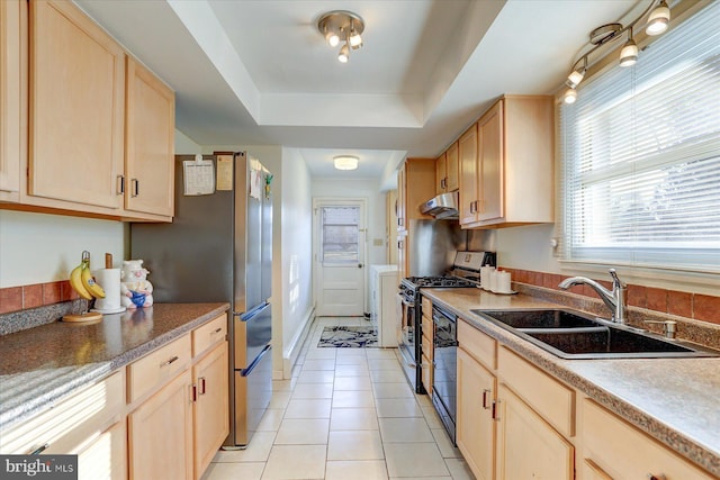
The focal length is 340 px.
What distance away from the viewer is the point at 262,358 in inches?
95.0

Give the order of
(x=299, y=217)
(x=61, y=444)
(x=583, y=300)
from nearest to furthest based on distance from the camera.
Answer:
1. (x=61, y=444)
2. (x=583, y=300)
3. (x=299, y=217)

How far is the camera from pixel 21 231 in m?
1.40

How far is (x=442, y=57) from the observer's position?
2043mm

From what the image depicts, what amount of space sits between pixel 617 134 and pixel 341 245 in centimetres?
462

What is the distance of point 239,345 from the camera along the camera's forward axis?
2084mm

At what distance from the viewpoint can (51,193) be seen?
118 centimetres

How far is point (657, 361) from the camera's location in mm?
1036

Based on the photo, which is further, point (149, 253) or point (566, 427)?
point (149, 253)

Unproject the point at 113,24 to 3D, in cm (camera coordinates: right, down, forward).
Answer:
(-103, -90, 140)

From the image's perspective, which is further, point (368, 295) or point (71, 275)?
point (368, 295)

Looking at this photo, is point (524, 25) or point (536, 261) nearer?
point (524, 25)

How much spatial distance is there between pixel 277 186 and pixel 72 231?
1692 millimetres

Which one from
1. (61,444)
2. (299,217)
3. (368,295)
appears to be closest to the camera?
(61,444)

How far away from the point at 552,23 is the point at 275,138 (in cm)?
215

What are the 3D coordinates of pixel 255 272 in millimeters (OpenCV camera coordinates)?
(-706, 221, 2289)

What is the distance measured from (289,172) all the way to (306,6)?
199cm

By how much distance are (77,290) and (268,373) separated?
56.5 inches

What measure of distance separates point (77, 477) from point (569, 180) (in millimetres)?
2445

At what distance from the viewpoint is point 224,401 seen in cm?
201

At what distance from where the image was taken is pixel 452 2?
1613mm

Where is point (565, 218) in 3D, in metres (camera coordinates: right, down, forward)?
(1.21, -0.13, 1.99)

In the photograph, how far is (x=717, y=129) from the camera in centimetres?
117
